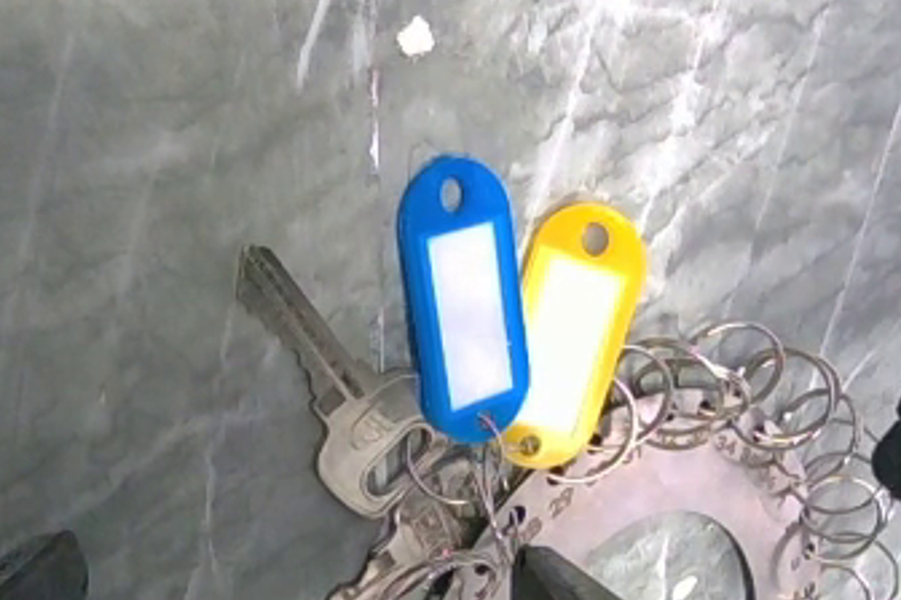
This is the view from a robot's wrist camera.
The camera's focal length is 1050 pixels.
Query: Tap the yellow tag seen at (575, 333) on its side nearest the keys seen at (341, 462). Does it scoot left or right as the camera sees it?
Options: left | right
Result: right
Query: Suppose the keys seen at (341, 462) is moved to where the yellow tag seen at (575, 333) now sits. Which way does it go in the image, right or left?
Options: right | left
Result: right
